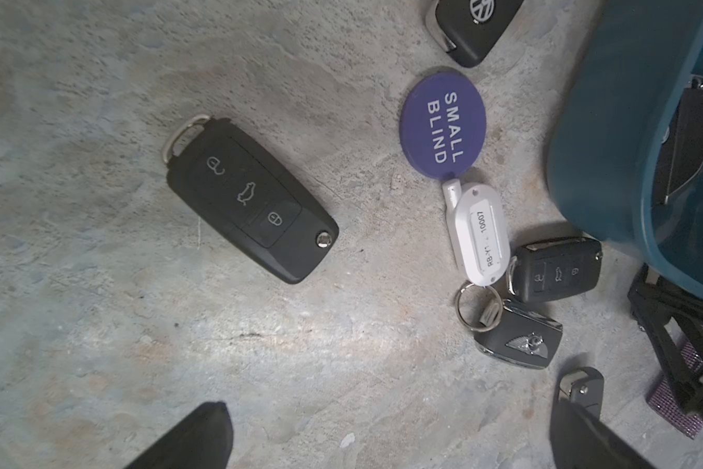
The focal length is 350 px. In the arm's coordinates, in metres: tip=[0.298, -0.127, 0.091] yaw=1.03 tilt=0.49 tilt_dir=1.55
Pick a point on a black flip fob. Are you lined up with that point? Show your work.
Black flip fob: at (226, 176)
Going straight down, the gripper lands at: (322, 293)
Gap right in the picture ≈ -0.036 m
Gap up in the picture ≈ 0.056 m
Picture right, in the arm's axes = (cos(yaw), sin(yaw)) = (cos(1.03), sin(1.03)) = (0.515, 0.857)
Picture up, in the arm's axes = (-sin(yaw), cos(yaw)) = (-0.857, 0.515)
Move = gap right × picture right + gap up × picture up = -0.036 × (0.515, 0.857) + 0.056 × (-0.857, 0.515) = (-0.067, -0.002) m
Goal = tip + move = (0.298, -0.127) + (-0.067, -0.002) = (0.231, -0.129) m
Distance to move = √((-0.067)² + (-0.002)²) = 0.067 m
Lined up (within 0.02 m)? 0.067 ≥ 0.02, so no
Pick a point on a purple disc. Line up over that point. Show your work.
Purple disc: at (442, 122)
Going straight down, the gripper lands at: (322, 293)
Gap right in the picture ≈ 0.059 m
Gap up in the picture ≈ 0.073 m
Picture right, in the arm's axes = (cos(yaw), sin(yaw)) = (cos(1.03), sin(1.03)) = (0.515, 0.857)
Picture up, in the arm's axes = (-sin(yaw), cos(yaw)) = (-0.857, 0.515)
Move = gap right × picture right + gap up × picture up = 0.059 × (0.515, 0.857) + 0.073 × (-0.857, 0.515) = (-0.032, 0.088) m
Goal = tip + move = (0.298, -0.127) + (-0.032, 0.088) = (0.266, -0.039) m
Distance to move = √((-0.032)² + 0.088²) = 0.094 m
Lined up to begin with (within 0.02 m)? 0.094 ≥ 0.02, so no
